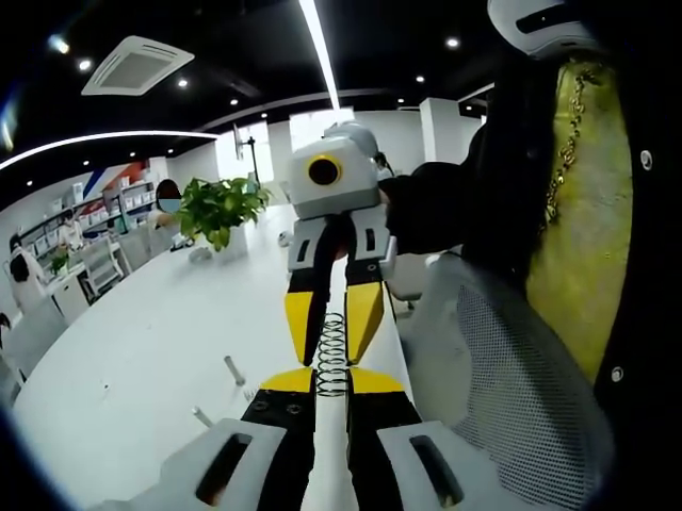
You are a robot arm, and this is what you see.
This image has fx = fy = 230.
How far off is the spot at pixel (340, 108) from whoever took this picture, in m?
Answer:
4.325m
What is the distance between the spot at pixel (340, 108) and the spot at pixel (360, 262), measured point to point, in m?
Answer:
5.560m
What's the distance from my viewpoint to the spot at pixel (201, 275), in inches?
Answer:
27.7in
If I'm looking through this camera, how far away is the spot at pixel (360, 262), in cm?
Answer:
15.1cm
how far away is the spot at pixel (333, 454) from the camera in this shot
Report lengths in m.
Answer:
0.195m
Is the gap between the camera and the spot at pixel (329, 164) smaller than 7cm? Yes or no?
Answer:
No
